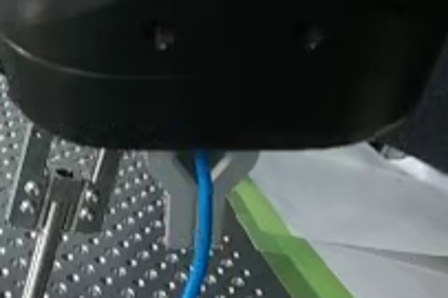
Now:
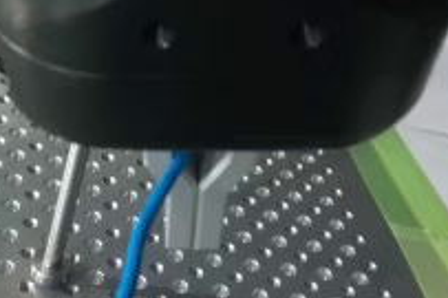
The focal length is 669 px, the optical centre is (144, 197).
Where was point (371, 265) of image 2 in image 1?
out of view
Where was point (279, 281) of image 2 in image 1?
out of view
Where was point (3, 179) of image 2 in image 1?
out of view
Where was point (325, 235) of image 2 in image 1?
out of view
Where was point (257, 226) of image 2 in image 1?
out of view
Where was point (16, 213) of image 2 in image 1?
out of view
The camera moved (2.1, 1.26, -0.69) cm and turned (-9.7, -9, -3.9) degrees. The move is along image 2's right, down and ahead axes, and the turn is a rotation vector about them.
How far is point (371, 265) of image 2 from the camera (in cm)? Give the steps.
Match in image 1: out of view, so can't triangulate
Depth by eye ≈ 35.7 cm
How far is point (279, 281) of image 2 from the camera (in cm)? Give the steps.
Match in image 1: out of view, so can't triangulate
Depth by eye ≈ 32.9 cm
